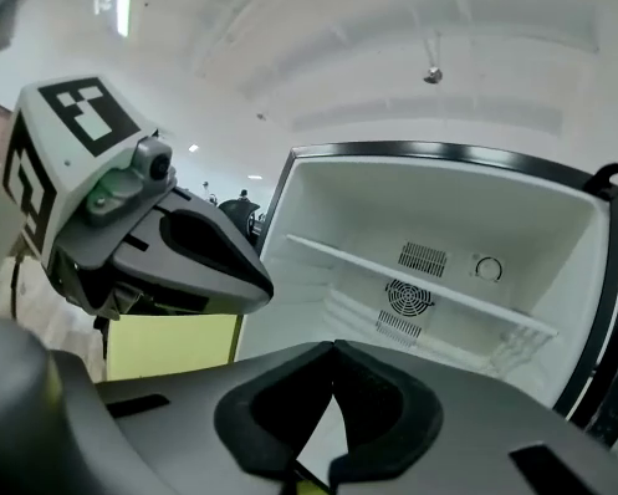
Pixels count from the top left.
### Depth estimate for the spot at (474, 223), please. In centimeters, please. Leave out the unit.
19.9

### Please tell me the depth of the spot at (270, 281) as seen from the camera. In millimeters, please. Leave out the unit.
146

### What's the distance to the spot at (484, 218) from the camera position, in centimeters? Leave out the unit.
17.3

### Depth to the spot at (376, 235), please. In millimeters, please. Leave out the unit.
388

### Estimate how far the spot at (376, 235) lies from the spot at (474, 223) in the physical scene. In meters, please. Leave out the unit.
0.206

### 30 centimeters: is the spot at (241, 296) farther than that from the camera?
Nope

